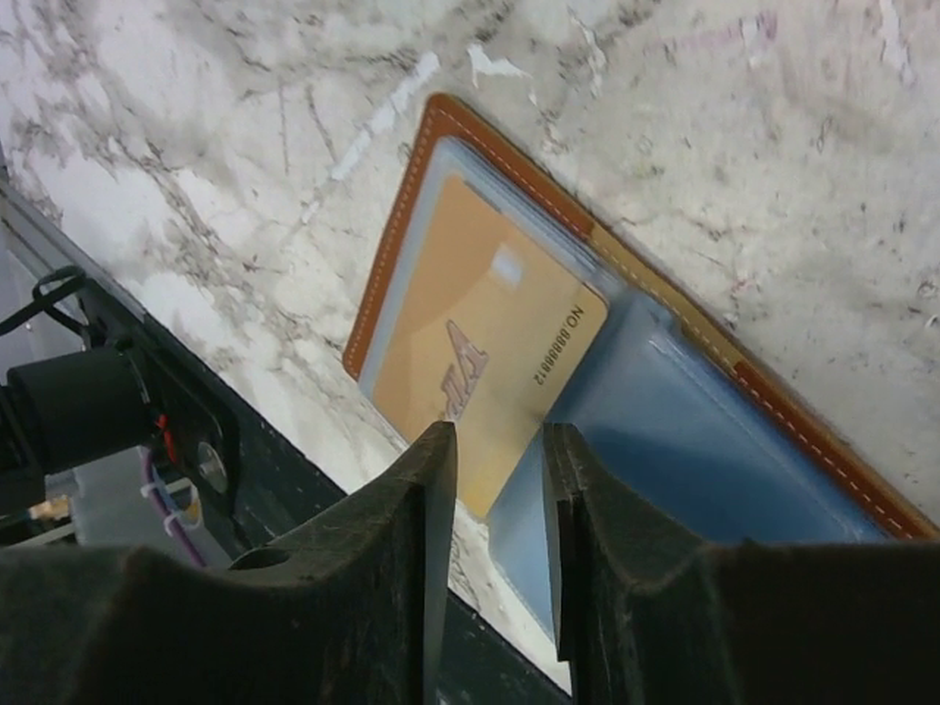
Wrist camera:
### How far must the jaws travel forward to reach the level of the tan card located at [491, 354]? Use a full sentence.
Measured along the approach axis, the fingertips are short of the tan card located at [491, 354] by 25 millimetres.

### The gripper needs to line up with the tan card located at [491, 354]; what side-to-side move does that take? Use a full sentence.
The arm's lateral step to align the jaws with the tan card located at [491, 354] is 3 millimetres to the left.

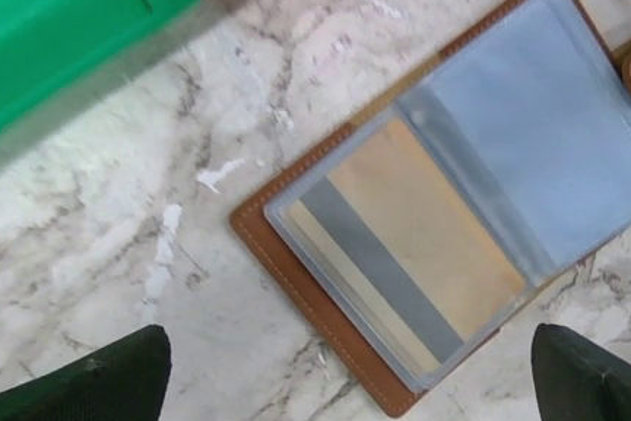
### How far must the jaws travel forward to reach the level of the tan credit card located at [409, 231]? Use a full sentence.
Measured along the approach axis, the fingertips are short of the tan credit card located at [409, 231] by 80 millimetres.

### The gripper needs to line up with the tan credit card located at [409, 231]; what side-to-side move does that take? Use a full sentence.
The arm's lateral step to align the jaws with the tan credit card located at [409, 231] is 18 millimetres to the right.

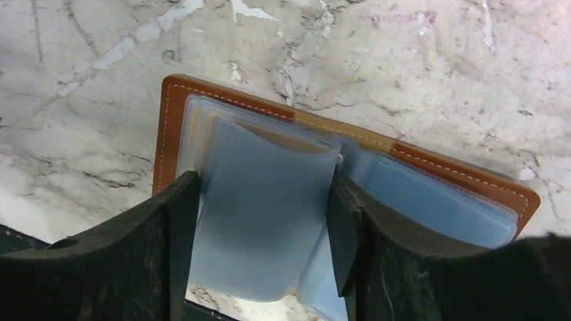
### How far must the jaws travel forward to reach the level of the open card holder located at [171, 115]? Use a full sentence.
Measured along the approach axis, the fingertips are short of the open card holder located at [171, 115] by 26 millimetres.

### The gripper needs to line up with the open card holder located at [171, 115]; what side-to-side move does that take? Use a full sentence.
The arm's lateral step to align the jaws with the open card holder located at [171, 115] is 43 millimetres to the left.

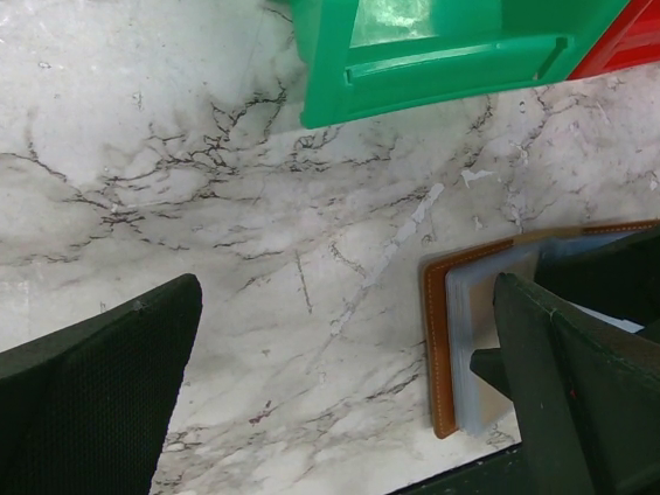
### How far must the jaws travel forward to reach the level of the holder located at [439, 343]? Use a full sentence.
Measured along the approach axis, the fingertips are short of the holder located at [439, 343] by 37 millimetres.

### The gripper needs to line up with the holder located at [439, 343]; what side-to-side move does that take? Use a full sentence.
The arm's lateral step to align the jaws with the holder located at [439, 343] is 43 millimetres to the right.

